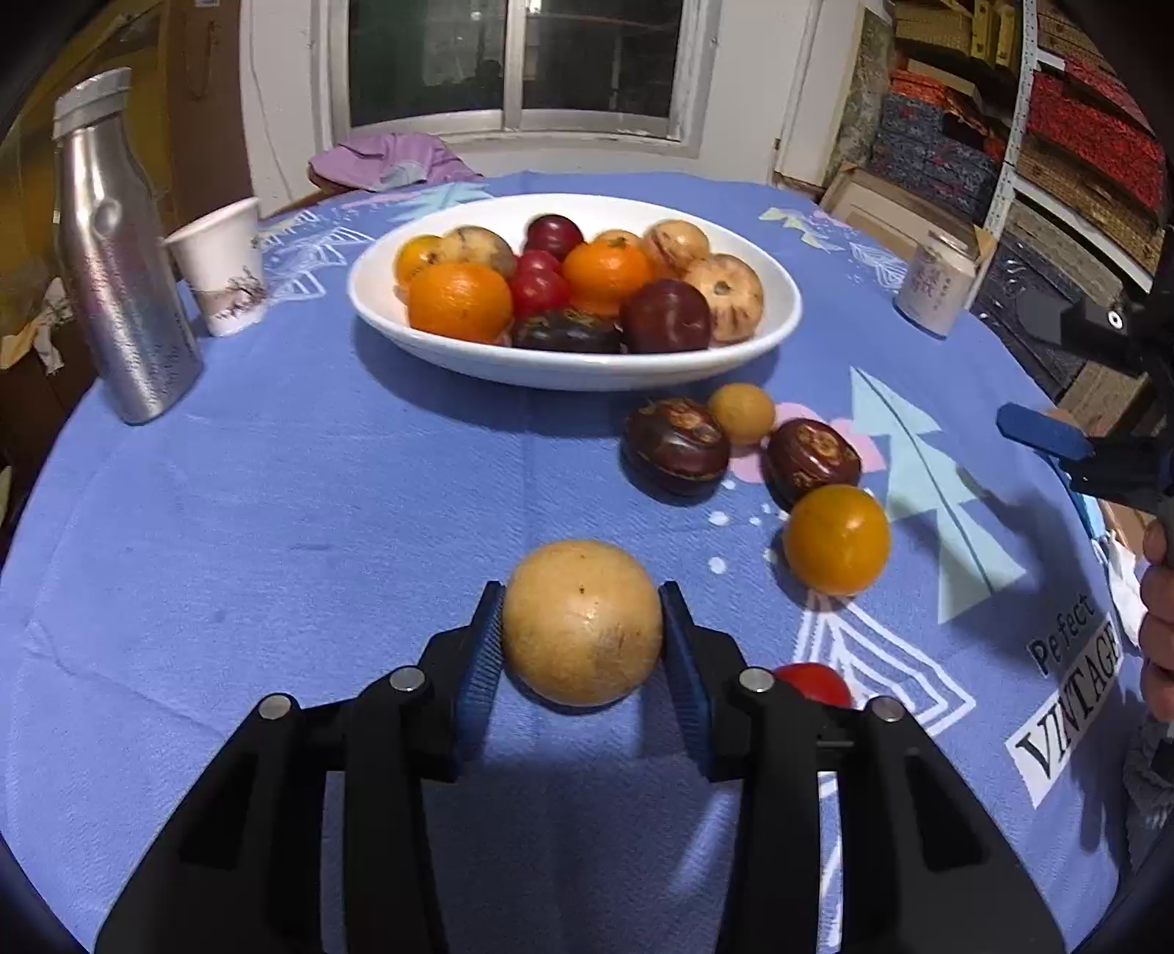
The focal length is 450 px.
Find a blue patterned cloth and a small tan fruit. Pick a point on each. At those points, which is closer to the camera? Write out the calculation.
Blue patterned cloth: at (257, 529), depth ≈ 13.8 cm
Small tan fruit: at (742, 413), depth ≈ 16.6 cm
Compare the depths: 13.8 < 16.6
Answer: blue patterned cloth
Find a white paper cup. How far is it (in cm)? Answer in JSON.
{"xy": [221, 268], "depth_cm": 19.5}
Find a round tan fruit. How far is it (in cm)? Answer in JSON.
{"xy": [582, 622], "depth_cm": 9.7}
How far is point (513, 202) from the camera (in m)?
0.301
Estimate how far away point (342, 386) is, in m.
0.193
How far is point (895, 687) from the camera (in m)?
0.115
